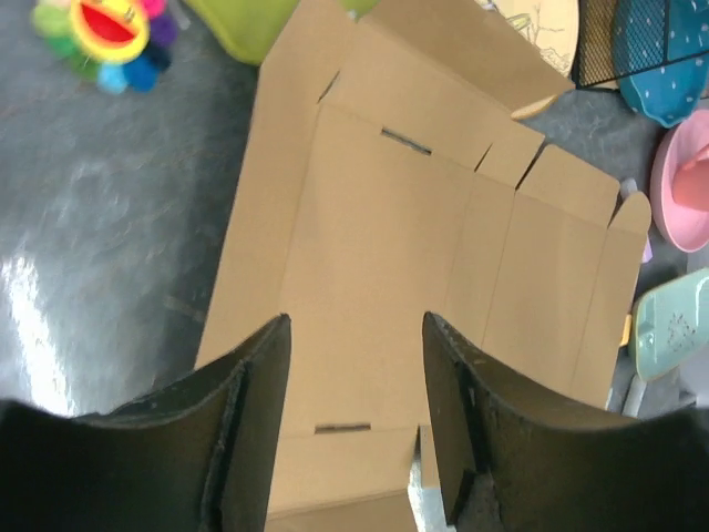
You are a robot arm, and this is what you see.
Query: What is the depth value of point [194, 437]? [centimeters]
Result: 6.1
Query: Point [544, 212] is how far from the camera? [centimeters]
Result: 47.9
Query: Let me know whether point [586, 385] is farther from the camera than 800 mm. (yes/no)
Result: No.
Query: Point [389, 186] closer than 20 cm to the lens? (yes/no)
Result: No.
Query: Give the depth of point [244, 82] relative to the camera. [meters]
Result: 0.305
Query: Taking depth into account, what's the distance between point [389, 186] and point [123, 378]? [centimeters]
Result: 24.6
